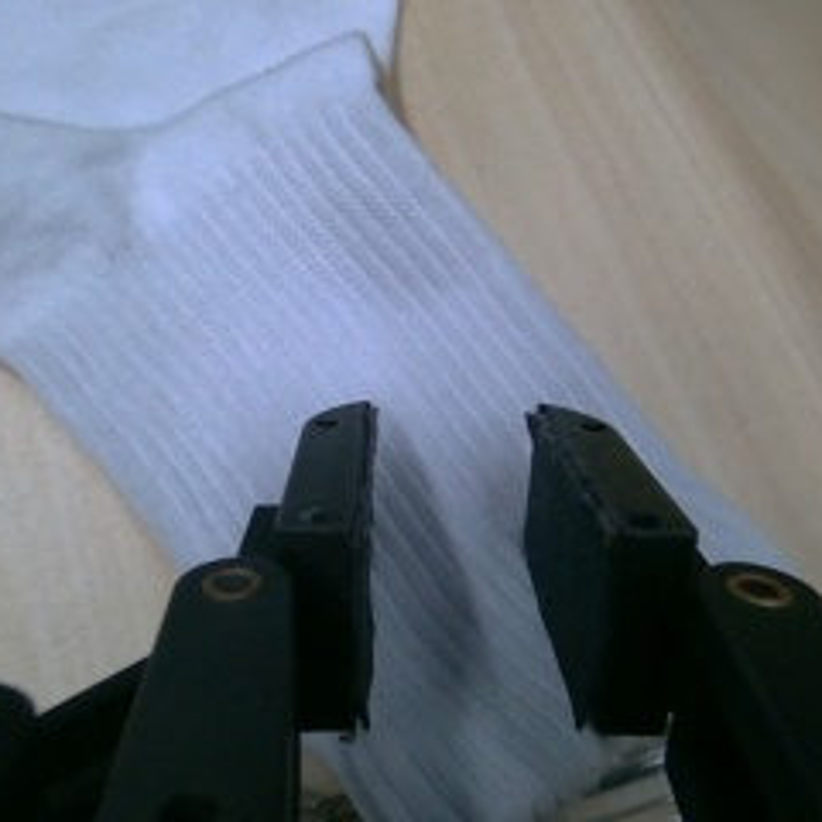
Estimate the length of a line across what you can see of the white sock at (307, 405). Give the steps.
Real size: about 7.2 cm
Edge pixels: (162, 535), (493, 241)
Apparent size = sqrt((493 - 162)^2 + (535 - 241)^2) = 443 px
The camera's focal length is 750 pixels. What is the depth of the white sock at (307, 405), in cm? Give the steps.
Depth = focal length * real size / apparent size = 750 * 7.2 / 443 = 12.2 cm
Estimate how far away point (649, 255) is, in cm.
13.0
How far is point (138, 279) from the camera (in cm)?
12.6
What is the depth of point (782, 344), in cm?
12.5
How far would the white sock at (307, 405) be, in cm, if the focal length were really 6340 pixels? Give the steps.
Depth = focal length * real size / apparent size = 6340 * 7.2 / 443 = 103.0 cm
